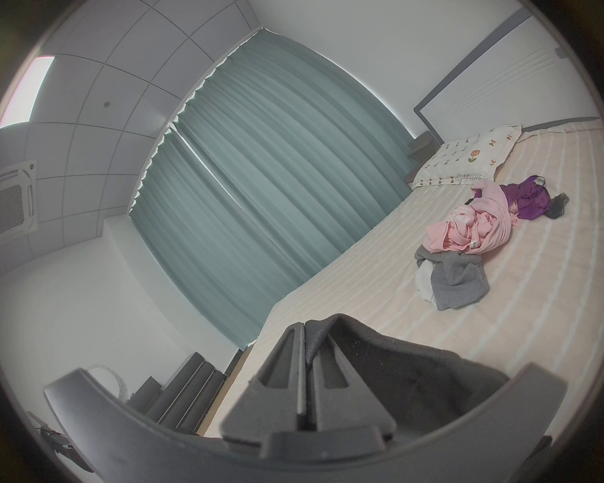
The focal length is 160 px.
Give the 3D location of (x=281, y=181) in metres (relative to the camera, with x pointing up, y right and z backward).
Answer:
(0.555, -0.186, -1.449)

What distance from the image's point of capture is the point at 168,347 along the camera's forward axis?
1541 millimetres

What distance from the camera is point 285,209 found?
1507mm

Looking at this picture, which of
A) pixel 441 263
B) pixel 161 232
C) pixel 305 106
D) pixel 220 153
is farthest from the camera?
pixel 161 232

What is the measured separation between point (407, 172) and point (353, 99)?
34.12 inches

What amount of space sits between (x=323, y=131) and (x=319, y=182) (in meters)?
0.473

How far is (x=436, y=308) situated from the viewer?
0.307m

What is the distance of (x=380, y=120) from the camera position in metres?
1.200

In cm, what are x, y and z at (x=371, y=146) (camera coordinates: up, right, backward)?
(85.6, 62.9, -126.9)

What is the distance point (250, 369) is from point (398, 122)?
86.39 inches

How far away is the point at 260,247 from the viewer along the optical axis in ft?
5.362

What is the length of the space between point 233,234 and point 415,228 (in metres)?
1.589

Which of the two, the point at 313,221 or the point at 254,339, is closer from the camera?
the point at 313,221

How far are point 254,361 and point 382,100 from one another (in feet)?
7.326

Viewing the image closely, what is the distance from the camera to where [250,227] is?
5.250 ft

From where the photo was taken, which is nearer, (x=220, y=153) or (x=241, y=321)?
(x=220, y=153)

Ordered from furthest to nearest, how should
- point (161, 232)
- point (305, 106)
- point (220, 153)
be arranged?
1. point (161, 232)
2. point (220, 153)
3. point (305, 106)

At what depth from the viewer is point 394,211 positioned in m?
1.033

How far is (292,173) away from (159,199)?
183.2cm

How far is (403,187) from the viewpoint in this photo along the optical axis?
4.300 ft

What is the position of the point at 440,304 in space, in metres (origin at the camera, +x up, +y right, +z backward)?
(-0.146, 0.323, -0.292)

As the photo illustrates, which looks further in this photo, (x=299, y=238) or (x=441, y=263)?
(x=299, y=238)

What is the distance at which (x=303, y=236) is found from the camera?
154.4cm
